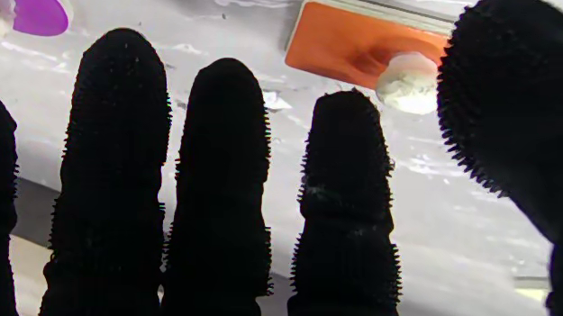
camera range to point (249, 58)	137 millimeters
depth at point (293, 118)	169 millimeters
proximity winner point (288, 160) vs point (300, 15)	point (300, 15)
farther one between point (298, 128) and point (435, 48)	point (298, 128)
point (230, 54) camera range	137 millimeters
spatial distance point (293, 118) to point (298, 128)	8 millimeters
